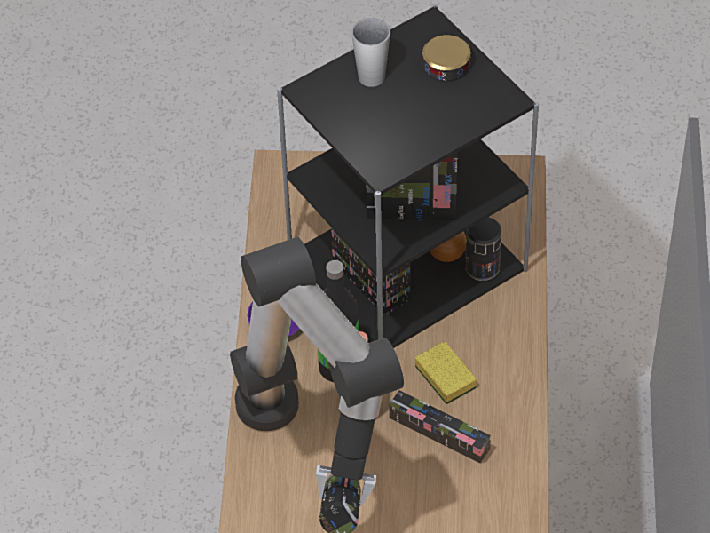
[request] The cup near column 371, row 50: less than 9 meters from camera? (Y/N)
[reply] Y
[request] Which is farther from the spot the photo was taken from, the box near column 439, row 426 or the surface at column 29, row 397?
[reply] The surface at column 29, row 397
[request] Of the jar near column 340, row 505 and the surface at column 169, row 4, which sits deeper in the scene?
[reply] The surface at column 169, row 4
